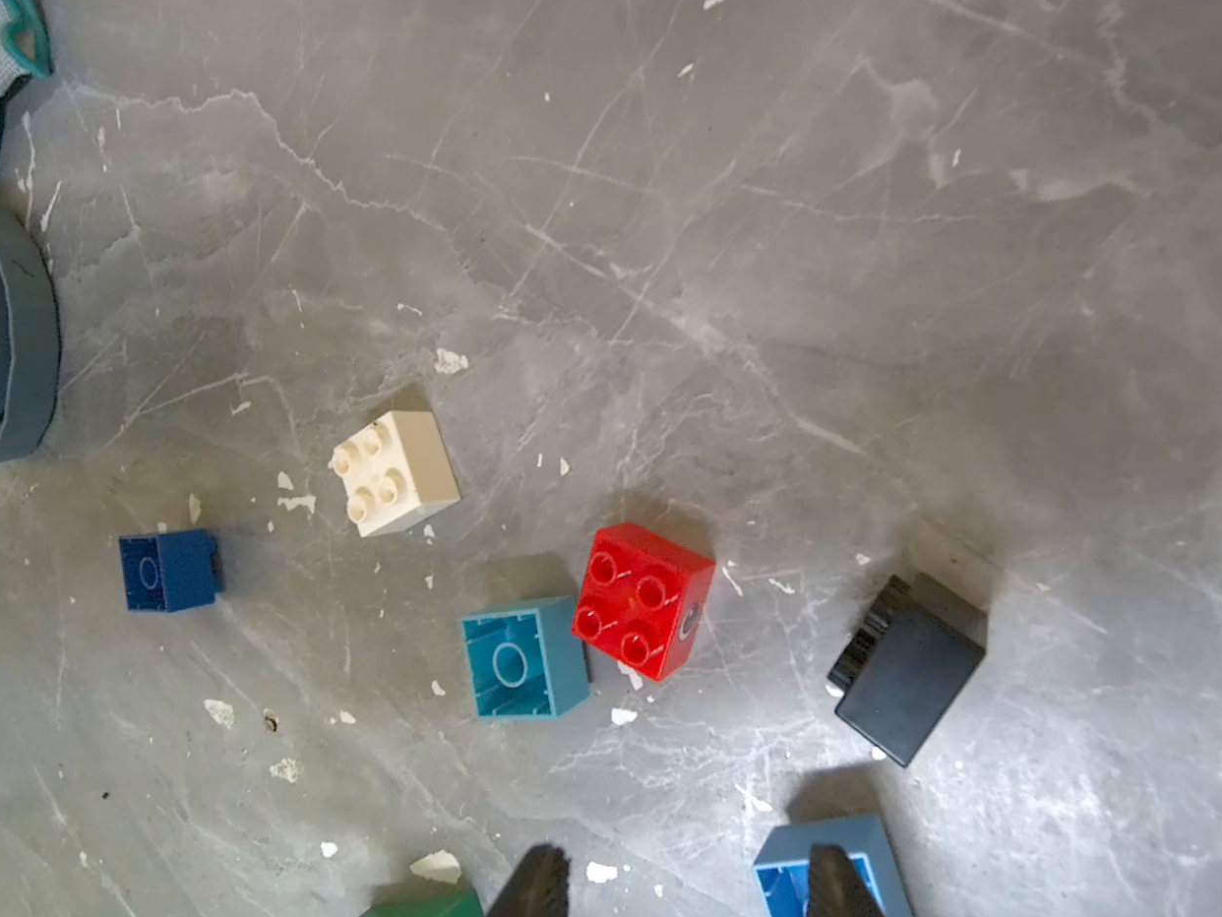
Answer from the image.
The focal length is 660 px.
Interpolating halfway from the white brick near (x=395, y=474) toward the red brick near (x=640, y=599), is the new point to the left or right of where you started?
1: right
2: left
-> 1
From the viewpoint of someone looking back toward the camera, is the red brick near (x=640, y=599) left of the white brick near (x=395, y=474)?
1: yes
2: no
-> 1
